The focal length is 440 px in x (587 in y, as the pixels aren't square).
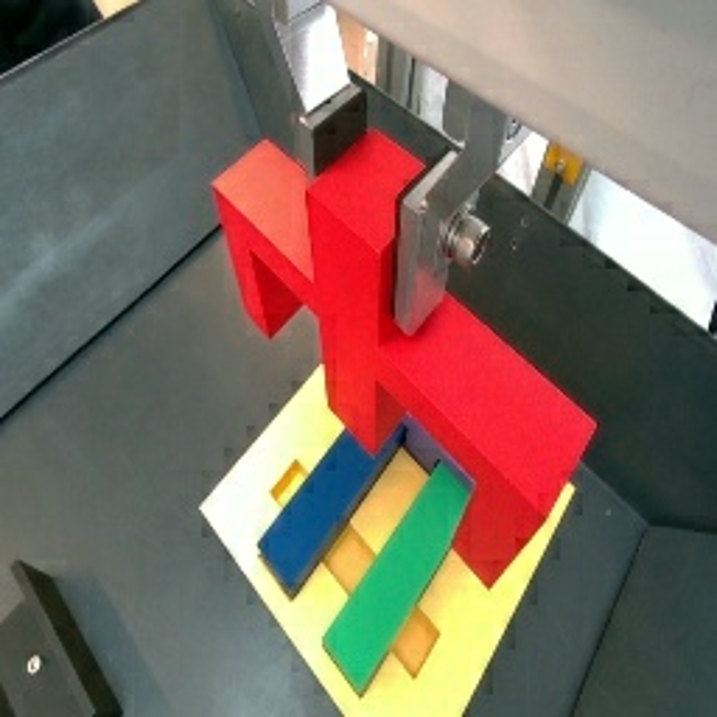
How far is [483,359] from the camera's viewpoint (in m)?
0.147

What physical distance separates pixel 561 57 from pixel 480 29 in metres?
0.014

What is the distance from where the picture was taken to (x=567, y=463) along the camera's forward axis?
0.431ft

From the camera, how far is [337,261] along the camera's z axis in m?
0.141

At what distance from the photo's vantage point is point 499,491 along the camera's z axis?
13.7 centimetres

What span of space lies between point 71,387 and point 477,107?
505 mm

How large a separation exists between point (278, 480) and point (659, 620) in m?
0.326

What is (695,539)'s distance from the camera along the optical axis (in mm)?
377

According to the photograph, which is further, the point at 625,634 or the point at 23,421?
the point at 23,421

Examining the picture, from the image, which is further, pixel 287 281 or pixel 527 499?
pixel 287 281

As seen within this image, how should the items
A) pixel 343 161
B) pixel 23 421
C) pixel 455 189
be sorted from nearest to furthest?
pixel 455 189 → pixel 343 161 → pixel 23 421

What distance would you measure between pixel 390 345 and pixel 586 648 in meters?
0.354

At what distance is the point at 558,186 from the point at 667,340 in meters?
0.206

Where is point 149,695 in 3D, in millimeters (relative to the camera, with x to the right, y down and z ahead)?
(-166, 210, 358)

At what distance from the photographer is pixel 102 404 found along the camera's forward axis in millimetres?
465

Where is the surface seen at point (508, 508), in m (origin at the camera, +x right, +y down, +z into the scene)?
(0.050, 0.036, 0.138)

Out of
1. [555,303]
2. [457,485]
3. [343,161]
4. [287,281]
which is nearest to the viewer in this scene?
[343,161]

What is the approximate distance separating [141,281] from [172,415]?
141mm

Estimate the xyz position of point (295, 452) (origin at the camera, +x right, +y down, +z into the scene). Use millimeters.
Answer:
(-49, 63, 389)

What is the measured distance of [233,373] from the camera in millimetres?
482

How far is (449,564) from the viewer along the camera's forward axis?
35.1cm

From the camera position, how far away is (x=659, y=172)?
0.060 meters
